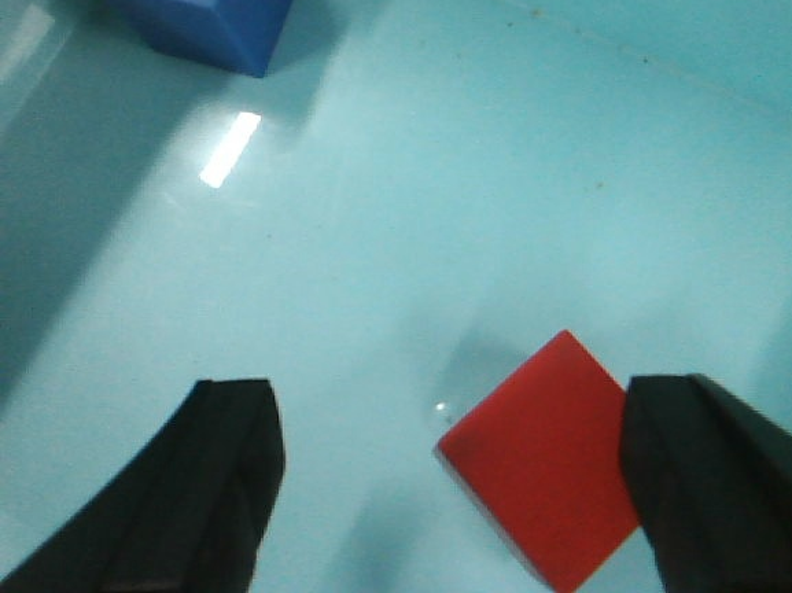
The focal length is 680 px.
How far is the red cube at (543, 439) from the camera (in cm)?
11.5
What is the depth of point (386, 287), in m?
0.184
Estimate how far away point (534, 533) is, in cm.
11.6
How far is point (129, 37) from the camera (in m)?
0.202
